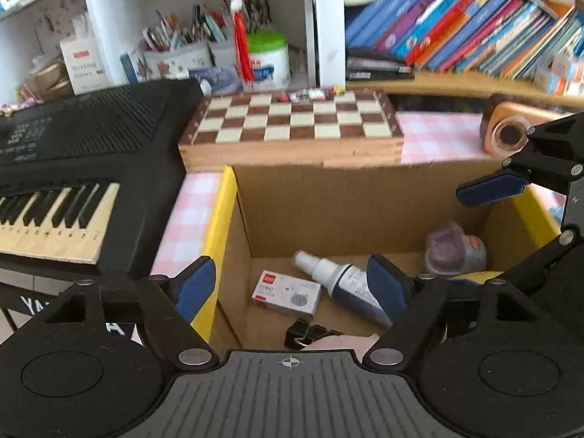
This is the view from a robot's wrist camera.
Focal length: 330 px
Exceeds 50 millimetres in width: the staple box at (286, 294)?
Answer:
no
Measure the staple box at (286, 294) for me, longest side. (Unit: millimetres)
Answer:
Somewhere around 56 millimetres.
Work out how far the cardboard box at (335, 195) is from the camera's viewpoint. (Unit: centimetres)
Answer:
Maybe 25.6 centimetres.
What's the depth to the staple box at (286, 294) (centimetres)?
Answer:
Estimated at 26.6 centimetres.
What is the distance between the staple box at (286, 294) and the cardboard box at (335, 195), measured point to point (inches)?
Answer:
Best guess: 3.7 inches.
